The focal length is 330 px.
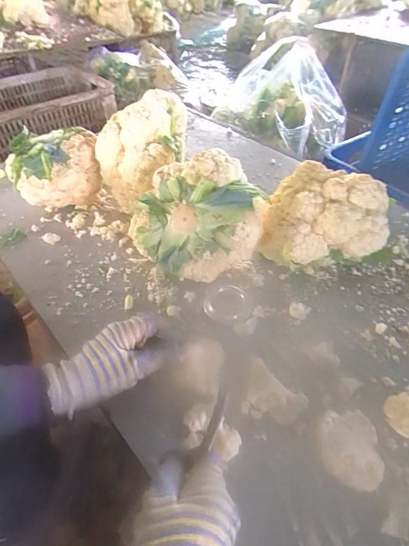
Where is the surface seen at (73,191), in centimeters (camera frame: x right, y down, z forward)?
(-20.9, -13.0, 52.8)

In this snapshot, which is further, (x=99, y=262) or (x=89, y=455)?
(x=89, y=455)

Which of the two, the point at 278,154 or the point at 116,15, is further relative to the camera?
the point at 116,15

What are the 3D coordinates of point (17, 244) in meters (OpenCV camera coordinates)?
(-0.295, -0.046, 0.523)

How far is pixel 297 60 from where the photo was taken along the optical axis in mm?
953

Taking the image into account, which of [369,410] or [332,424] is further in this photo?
[369,410]

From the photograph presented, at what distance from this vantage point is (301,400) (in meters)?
0.33

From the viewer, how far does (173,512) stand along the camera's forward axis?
0.719 ft

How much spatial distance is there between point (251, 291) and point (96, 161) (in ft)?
1.04

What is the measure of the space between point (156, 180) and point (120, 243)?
0.14m

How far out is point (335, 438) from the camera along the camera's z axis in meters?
0.30

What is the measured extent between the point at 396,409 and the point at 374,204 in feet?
0.76

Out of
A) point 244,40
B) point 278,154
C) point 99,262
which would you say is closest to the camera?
point 99,262

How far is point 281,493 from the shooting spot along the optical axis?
29.3 cm

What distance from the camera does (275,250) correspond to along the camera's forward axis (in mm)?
434

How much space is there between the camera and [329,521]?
0.911 feet

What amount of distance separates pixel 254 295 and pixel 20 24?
1.58m

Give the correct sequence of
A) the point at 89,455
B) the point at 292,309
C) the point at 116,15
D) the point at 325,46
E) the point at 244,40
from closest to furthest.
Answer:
the point at 292,309, the point at 89,455, the point at 116,15, the point at 325,46, the point at 244,40

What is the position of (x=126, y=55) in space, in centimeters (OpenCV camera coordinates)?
(-31.2, -87.1, 131.9)

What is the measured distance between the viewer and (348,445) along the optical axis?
0.977 feet

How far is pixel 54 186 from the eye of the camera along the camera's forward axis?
0.51m

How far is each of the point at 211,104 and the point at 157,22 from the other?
43.9 centimetres

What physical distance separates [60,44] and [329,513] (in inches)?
62.31
